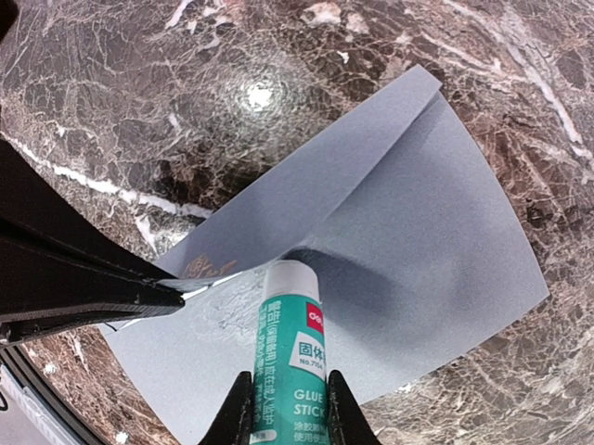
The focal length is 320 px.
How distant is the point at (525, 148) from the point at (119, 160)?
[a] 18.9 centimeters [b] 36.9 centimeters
[a]
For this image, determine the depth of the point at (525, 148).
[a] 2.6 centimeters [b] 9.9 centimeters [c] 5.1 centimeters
[b]
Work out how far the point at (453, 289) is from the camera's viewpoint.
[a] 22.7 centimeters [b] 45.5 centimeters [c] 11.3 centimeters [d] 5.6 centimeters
[c]
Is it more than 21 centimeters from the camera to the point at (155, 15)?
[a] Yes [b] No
[b]
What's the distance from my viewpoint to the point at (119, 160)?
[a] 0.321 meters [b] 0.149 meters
[b]
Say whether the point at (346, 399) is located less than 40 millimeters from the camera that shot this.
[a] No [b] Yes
[a]
